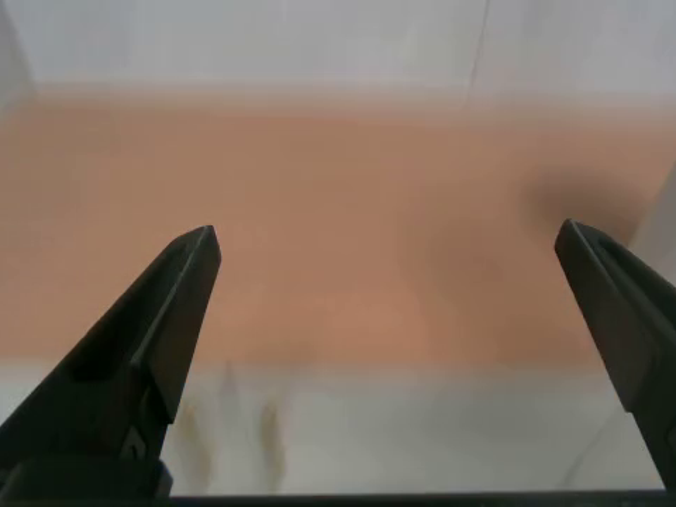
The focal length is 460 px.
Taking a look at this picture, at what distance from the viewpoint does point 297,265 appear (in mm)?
459

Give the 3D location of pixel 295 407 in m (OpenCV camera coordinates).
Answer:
(-0.043, 0.158, 0.472)

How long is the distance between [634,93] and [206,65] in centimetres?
79.2

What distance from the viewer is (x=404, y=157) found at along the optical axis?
24.78 inches

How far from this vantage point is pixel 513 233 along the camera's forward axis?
500mm

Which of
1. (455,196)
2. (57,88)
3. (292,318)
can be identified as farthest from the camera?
(57,88)

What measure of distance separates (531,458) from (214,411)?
15.82 inches

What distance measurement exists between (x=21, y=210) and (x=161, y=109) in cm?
29.0

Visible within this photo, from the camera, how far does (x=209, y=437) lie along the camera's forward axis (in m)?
0.517

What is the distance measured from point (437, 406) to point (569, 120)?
527mm

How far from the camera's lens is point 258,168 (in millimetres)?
603

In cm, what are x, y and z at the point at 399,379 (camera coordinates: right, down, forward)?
(5.9, 12.0, 43.8)

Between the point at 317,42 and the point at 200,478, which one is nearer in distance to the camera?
the point at 200,478

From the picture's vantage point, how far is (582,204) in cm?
54.3

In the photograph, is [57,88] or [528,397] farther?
[57,88]

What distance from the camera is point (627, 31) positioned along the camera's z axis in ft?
2.666

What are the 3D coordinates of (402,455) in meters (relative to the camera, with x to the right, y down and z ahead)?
(0.081, 0.253, 0.571)

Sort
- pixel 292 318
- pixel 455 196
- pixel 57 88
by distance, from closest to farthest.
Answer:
pixel 292 318, pixel 455 196, pixel 57 88

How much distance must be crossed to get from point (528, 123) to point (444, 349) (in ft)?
1.625

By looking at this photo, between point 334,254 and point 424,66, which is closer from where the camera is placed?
point 334,254

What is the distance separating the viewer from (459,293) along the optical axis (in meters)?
0.429

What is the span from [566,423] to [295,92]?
0.651 m

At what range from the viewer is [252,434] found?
0.517 meters
